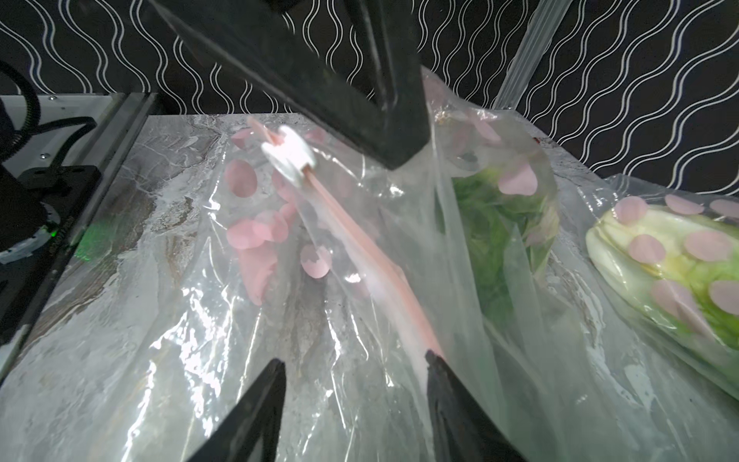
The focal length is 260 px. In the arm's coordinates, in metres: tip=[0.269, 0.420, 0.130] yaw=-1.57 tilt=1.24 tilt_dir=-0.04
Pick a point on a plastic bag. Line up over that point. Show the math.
Plastic bag: at (663, 236)
Spot straight below the gripper: (336, 430)
Error right in the picture: about 0.286 m
Error up in the picture: about 0.132 m
Picture right, in the arm's axes = (cos(yaw), sin(yaw)) = (cos(-1.57), sin(-1.57)) = (0.001, -1.000)
Picture up, in the arm's axes = (-sin(yaw), cos(yaw)) = (1.000, 0.001)
Move = error right * picture right + error up * picture up = 0.286 * (0.001, -1.000) + 0.132 * (1.000, 0.001) = (0.132, -0.286) m
Goal = tip + move = (0.269, 0.420) + (0.132, -0.286) = (0.401, 0.134) m
Distance to move = sqrt(0.132^2 + (-0.286)^2) = 0.315 m
Lined up to begin with (within 0.02 m)? 0.315 >= 0.02, so no
